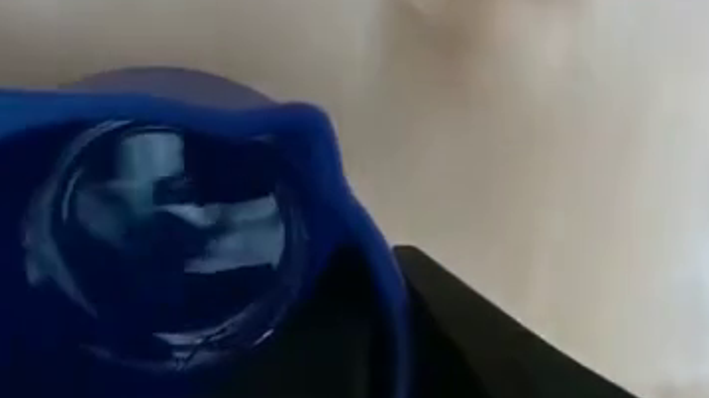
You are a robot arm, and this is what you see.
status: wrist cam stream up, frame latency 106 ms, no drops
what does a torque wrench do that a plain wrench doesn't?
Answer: It lets you tighten a fastener to a specific torque.
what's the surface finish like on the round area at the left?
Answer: It's smooth and glossy, with bright pale reflections on it.
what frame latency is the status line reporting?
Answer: 106 ms
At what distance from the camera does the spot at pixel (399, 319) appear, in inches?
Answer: Close to 3.5 in.
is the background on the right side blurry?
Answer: Yes, it's blurry.
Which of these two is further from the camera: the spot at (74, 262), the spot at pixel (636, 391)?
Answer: The spot at pixel (636, 391) sits farther back.
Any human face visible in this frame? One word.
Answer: No
